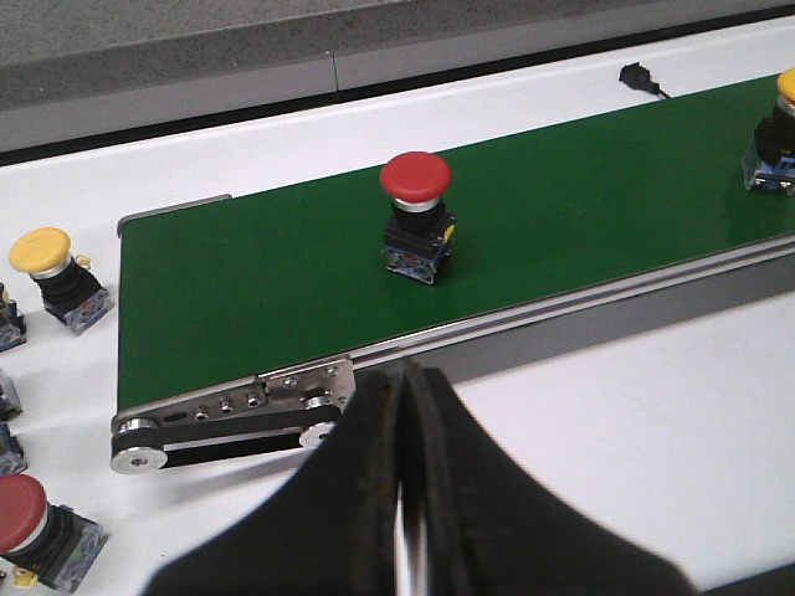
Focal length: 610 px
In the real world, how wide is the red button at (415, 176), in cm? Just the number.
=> 3.7
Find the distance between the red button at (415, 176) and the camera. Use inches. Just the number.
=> 12.5
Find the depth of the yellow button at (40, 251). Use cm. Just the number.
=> 40.1
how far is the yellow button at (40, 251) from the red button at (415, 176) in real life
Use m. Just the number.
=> 0.259
